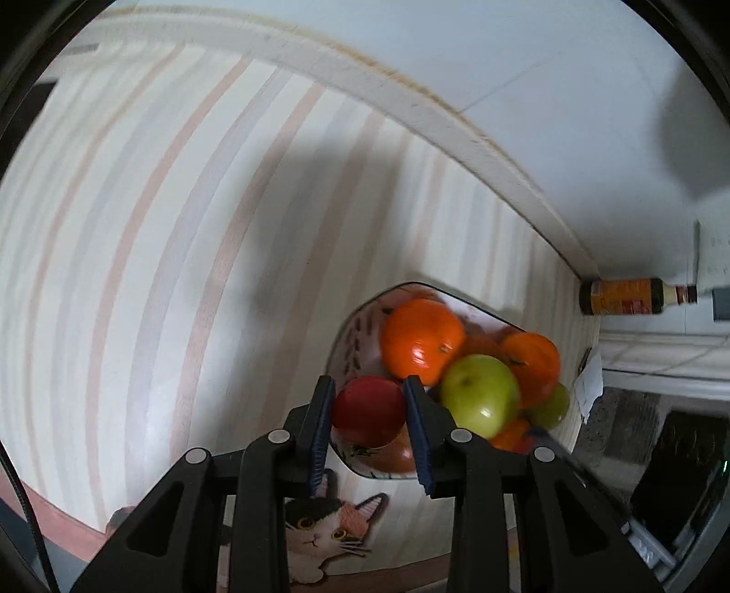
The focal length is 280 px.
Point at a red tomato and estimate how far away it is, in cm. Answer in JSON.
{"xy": [368, 410], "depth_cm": 10.6}
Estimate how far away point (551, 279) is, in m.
0.348
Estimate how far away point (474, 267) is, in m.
0.271
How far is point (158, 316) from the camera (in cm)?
15.1
